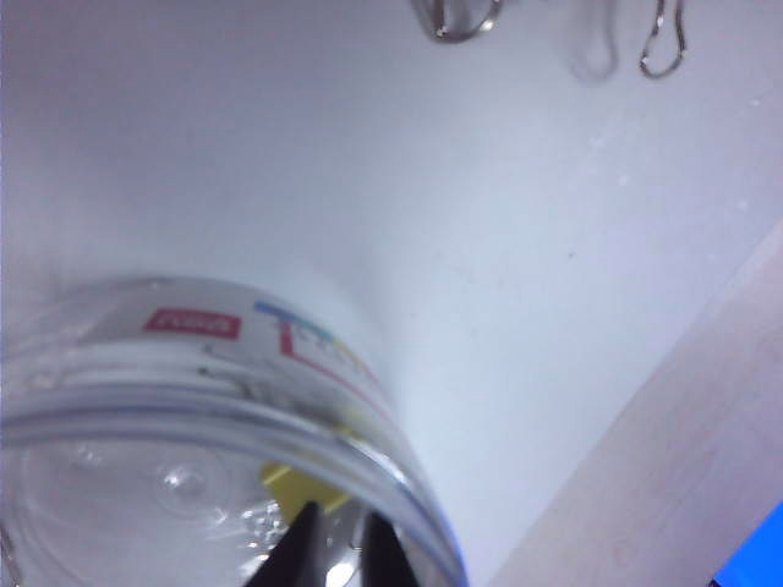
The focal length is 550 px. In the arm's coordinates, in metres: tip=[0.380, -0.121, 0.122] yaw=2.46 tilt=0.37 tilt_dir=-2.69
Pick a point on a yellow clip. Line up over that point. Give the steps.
Yellow clip: at (296, 486)
Going straight down, the gripper lands at: (338, 438)
Offset right in the picture ≈ -0.010 m
Offset up in the picture ≈ -0.015 m
Picture right, in the arm's axes = (cos(yaw), sin(yaw)) = (cos(2.46), sin(2.46)) = (-0.777, 0.630)
Picture up, in the arm's axes = (-sin(yaw), cos(yaw)) = (-0.630, -0.777)
Move = offset right * picture right + offset up * picture up = -0.010 * (-0.777, 0.630) + (-0.015) * (-0.630, -0.777) = (0.017, 0.005) m
Target = tip + move = (0.380, -0.121) + (0.017, 0.005) = (0.397, -0.116) m
Length of the move = sqrt(0.017^2 + 0.005^2) = 0.018 m
Lined up before moving (within 0.02 m)? 0.018 < 0.02, so yes
